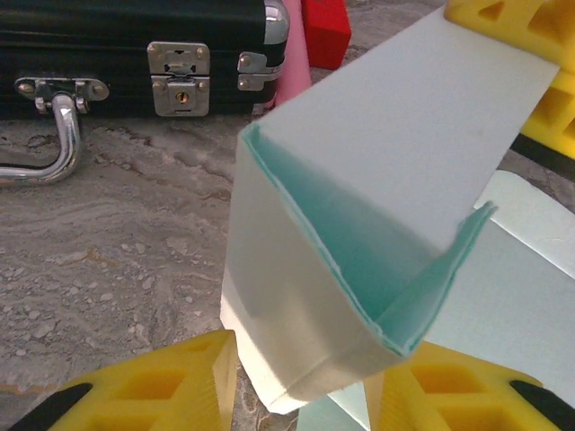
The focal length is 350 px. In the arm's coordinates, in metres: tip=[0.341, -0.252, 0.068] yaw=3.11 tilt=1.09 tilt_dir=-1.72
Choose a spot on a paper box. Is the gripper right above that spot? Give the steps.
Paper box: pixel (314, 305)
Where the gripper would land: (296, 348)
Error right in the image ≈ -0.005 m (measured in the arm's xy plane; from this camera angle, the point appears right of the landing spot)
Error up in the image ≈ -0.001 m
Image right, in the arm's axes = (cos(yaw), sin(yaw)) = (cos(3.11), sin(3.11)) = (-1.000, 0.032)
Image up, in the arm's axes = (-sin(yaw), cos(yaw)) = (-0.032, -1.000)
Move = error right × image right + error up × image up = -0.005 × (-1.000, 0.032) + (-0.001) × (-0.032, -1.000) = (0.005, 0.001) m
New position = tip + move = (0.341, -0.252) + (0.005, 0.001) = (0.346, -0.251) m
Length of the move = √(0.005² + 0.001²) = 0.005 m
Lined up (within 0.02 m)? 0.005 < 0.02, so yes
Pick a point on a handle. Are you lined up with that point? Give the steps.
Handle: pixel (67, 135)
Where the gripper would land: (296, 348)
Error right in the image ≈ -0.096 m
Error up in the image ≈ 0.091 m
Image right, in the arm's axes = (cos(yaw), sin(yaw)) = (cos(3.11), sin(3.11)) = (-1.000, 0.032)
Image up, in the arm's axes = (-sin(yaw), cos(yaw)) = (-0.032, -1.000)
Move = error right × image right + error up × image up = -0.096 × (-1.000, 0.032) + 0.091 × (-0.032, -1.000) = (0.093, -0.094) m
New position = tip + move = (0.341, -0.252) + (0.093, -0.094) = (0.434, -0.346) m
Length of the move = √(0.093² + (-0.094)²) = 0.132 m
Lined up (within 0.02 m)? 0.132 ≥ 0.02, so no
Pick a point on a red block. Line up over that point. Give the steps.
Red block: pixel (325, 31)
Where the gripper would land: (296, 348)
Error right in the image ≈ 0.022 m
Error up in the image ≈ 0.209 m
Image right, in the arm's axes = (cos(yaw), sin(yaw)) = (cos(3.11), sin(3.11)) = (-1.000, 0.032)
Image up, in the arm's axes = (-sin(yaw), cos(yaw)) = (-0.032, -1.000)
Move = error right × image right + error up × image up = 0.022 × (-1.000, 0.032) + 0.209 × (-0.032, -1.000) = (-0.029, -0.208) m
New position = tip + move = (0.341, -0.252) + (-0.029, -0.208) = (0.312, -0.460) m
Length of the move = √((-0.029)² + (-0.208)²) = 0.210 m
Already lined up (within 0.02 m)? 0.210 ≥ 0.02, so no
